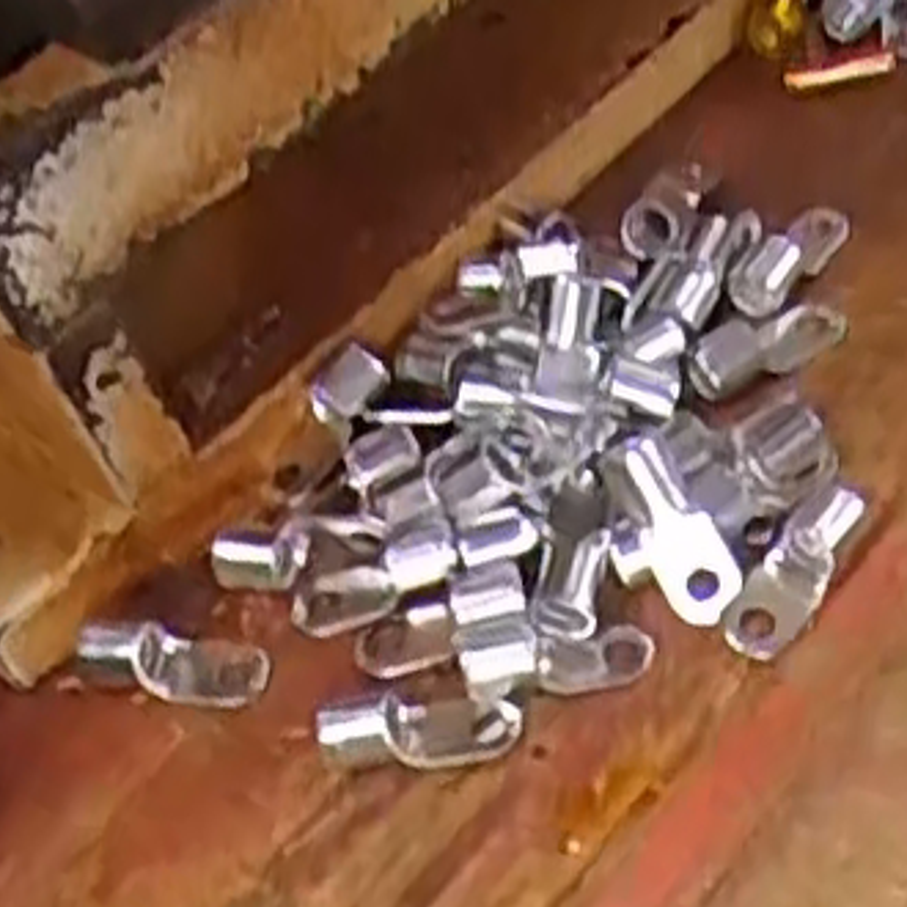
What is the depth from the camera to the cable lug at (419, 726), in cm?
28.0
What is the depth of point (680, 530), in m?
0.288
